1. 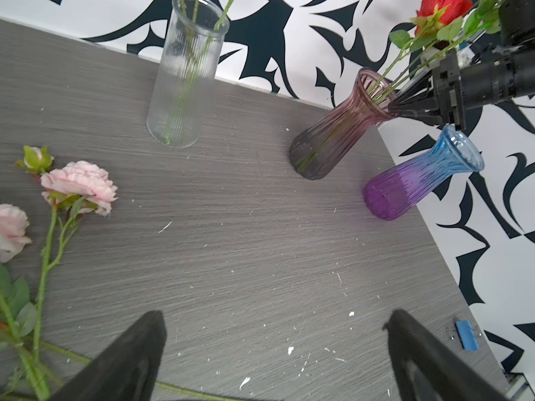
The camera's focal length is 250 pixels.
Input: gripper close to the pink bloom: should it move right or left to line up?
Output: left
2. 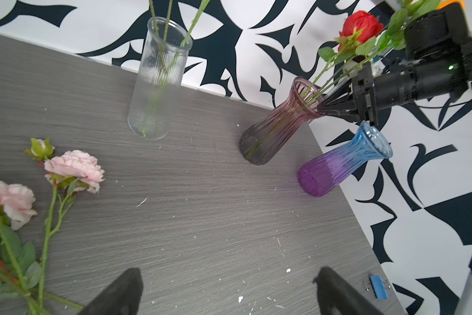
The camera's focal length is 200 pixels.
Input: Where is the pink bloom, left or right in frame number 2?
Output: left
